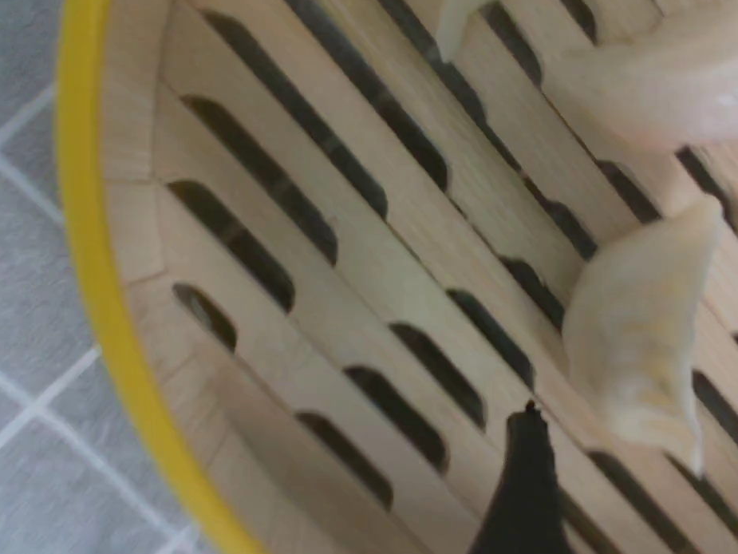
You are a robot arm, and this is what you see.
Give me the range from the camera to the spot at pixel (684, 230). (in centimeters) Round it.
15 centimeters

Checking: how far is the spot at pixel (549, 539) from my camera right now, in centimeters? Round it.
8 centimeters

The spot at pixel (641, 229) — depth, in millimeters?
152 millimeters

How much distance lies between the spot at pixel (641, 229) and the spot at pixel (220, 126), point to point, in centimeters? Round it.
9 centimeters

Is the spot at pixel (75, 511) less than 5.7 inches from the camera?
no

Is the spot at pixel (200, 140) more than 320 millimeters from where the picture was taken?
no

